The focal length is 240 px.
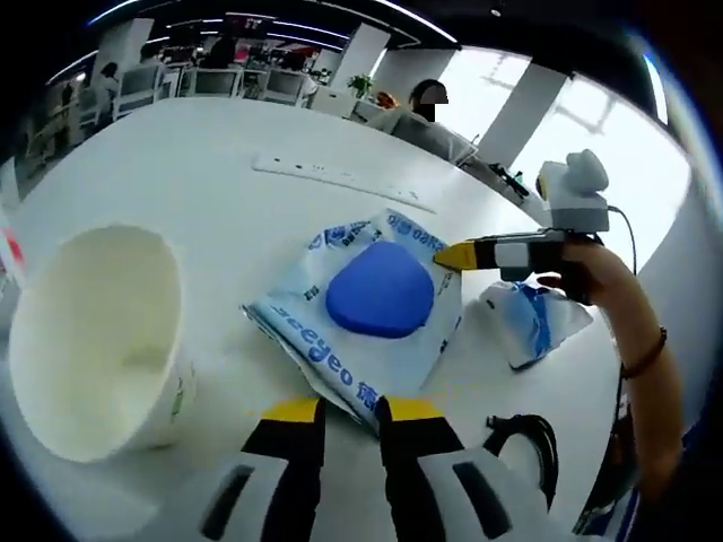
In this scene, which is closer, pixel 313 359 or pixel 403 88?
pixel 313 359

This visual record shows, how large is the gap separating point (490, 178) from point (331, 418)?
2523 millimetres

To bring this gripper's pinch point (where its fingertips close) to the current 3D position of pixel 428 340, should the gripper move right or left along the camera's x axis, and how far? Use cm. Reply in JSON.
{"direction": "right", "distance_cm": 5.4}

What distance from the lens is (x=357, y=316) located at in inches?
6.09

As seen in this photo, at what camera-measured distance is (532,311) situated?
0.199 meters

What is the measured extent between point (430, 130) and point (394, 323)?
4.058ft

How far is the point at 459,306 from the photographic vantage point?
0.198 metres

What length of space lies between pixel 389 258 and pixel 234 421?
175 millimetres

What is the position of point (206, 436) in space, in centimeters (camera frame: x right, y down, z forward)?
(-7.6, 7.5, 8.4)

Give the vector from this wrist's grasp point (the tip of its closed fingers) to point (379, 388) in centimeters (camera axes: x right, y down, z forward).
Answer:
(1.5, 0.7, 0.1)

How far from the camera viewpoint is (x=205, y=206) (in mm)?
181

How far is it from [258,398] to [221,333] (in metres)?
0.044

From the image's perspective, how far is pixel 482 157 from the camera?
8.198ft

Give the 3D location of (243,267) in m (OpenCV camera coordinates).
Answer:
(-0.083, -0.014, 0.160)

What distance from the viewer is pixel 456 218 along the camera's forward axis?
1.398 ft

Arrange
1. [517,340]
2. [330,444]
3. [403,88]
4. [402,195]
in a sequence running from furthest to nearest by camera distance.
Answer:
[403,88] → [402,195] → [517,340] → [330,444]

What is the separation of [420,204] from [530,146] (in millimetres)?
2818

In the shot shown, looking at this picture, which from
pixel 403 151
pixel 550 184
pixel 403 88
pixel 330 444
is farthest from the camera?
pixel 403 88

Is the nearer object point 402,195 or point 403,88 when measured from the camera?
point 402,195

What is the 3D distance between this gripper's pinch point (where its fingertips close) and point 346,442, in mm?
38

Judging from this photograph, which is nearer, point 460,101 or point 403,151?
point 403,151

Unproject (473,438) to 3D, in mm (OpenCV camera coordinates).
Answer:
(90, 117, 141)

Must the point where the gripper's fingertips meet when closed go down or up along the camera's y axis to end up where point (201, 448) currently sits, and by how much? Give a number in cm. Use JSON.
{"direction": "down", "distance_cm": 3.0}

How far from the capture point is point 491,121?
236.7cm

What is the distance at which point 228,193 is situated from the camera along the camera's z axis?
20.5 centimetres

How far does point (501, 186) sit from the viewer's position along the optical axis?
183.0 cm

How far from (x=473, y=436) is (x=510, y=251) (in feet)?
0.508
